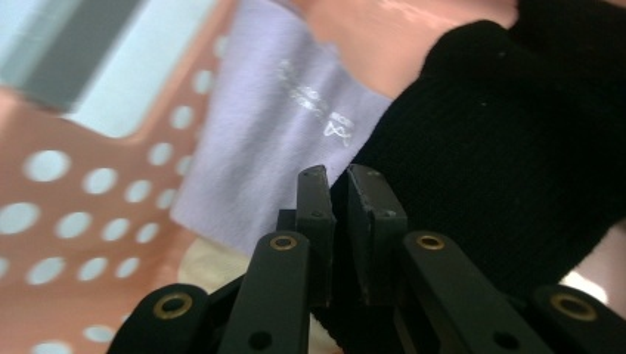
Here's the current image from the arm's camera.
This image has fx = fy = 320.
the black sock near column 504, row 164 z distance from camera	10 cm
depth to point column 437, row 21	14 cm
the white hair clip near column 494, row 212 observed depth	Not visible
